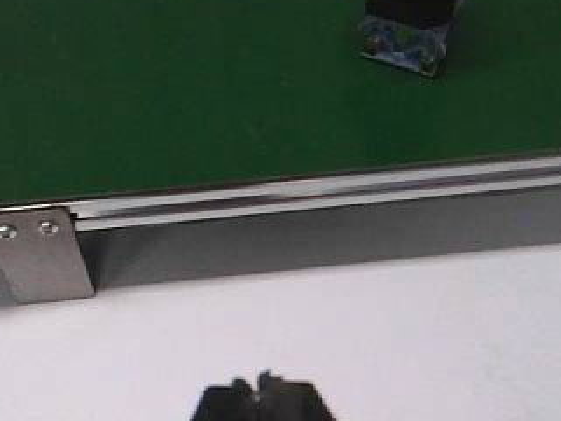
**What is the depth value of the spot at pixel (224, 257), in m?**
About 0.390 m.

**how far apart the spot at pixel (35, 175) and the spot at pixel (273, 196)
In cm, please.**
That's roughly 9.1 cm.

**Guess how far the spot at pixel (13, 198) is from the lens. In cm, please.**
The camera is 32.0 cm from the spot at pixel (13, 198).

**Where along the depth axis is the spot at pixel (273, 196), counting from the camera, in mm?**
The spot at pixel (273, 196) sits about 332 mm away.

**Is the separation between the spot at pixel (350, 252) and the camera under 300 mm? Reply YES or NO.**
NO

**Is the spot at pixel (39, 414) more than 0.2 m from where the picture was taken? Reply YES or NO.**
YES

